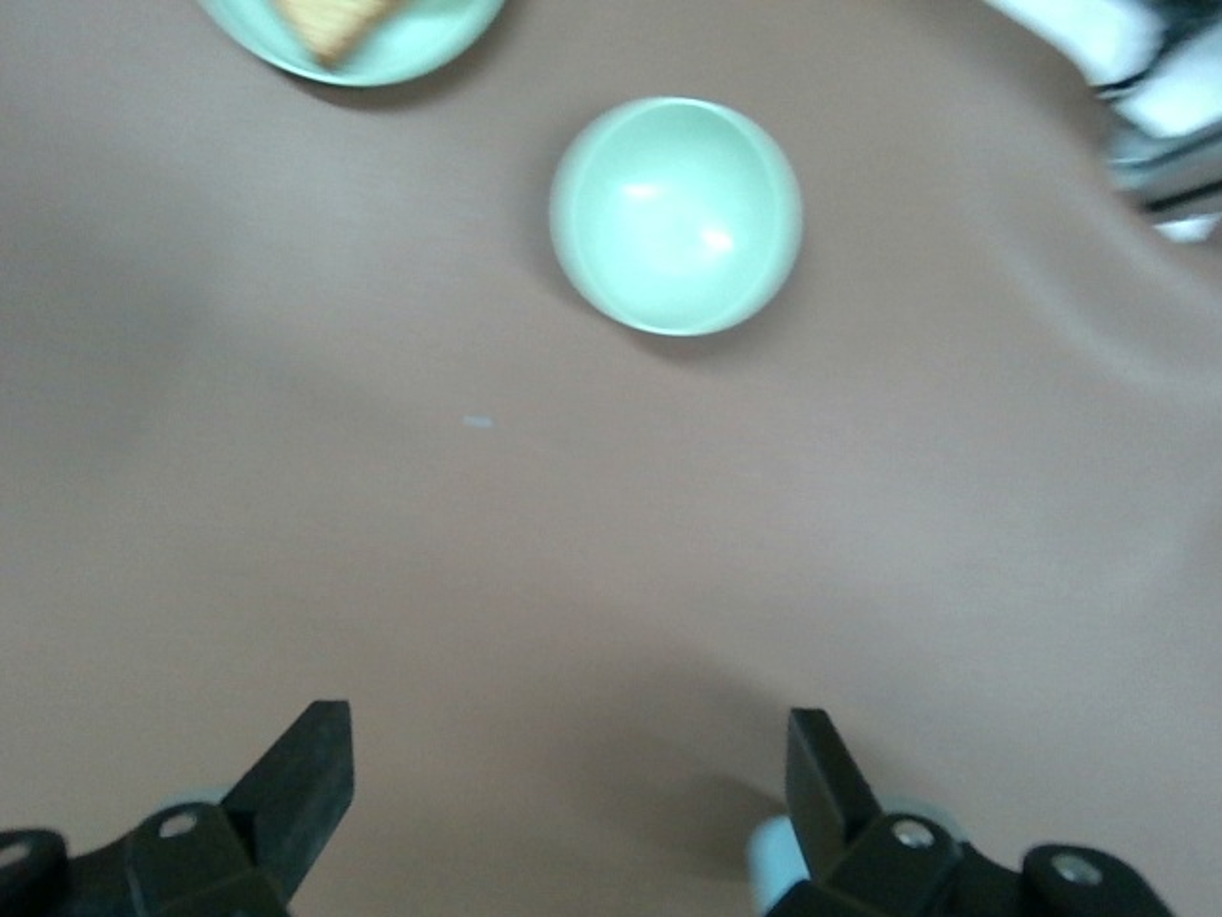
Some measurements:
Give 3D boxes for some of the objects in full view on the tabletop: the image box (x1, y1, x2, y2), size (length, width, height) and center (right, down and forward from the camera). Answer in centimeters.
1. mint green bowl: [550, 97, 802, 336]; [14.4, 13.1, 5.0]; [3.9, -14.3, 45.5] cm

